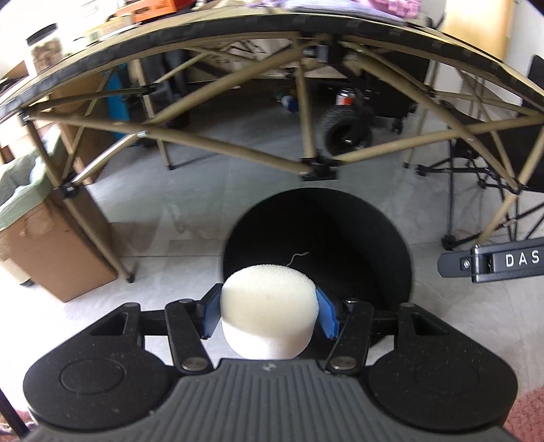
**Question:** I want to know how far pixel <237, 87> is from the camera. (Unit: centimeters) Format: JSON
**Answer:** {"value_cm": 115}

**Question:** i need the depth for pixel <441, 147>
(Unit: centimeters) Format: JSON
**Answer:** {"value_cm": 90}

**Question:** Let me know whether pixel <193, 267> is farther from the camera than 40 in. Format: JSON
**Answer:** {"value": false}

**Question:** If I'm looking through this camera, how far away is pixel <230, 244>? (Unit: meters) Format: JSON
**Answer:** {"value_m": 0.29}

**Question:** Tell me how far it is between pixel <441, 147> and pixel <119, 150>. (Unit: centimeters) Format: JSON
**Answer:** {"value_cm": 117}

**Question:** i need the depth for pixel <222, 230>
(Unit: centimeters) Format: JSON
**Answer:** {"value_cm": 65}

